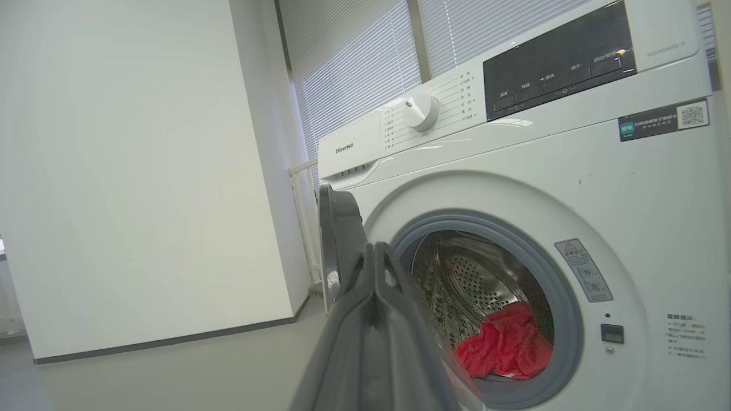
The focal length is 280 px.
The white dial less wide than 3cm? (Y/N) N
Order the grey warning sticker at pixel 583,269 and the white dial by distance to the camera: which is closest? grey warning sticker
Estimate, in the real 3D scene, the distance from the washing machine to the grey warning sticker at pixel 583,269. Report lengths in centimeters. 10.4
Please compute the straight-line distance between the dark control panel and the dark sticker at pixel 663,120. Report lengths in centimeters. 11.8
